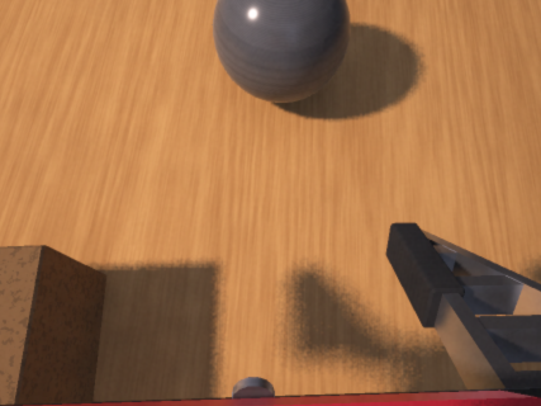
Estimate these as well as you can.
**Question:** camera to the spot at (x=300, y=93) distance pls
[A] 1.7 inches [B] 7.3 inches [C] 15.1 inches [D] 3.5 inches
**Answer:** [B] 7.3 inches

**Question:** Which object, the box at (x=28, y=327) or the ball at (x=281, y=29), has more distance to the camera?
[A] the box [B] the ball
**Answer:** [B] the ball

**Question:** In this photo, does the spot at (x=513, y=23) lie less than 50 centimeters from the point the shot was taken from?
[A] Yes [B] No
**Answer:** [A] Yes

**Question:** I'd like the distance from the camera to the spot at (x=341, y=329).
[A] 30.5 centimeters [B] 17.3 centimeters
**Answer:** [B] 17.3 centimeters

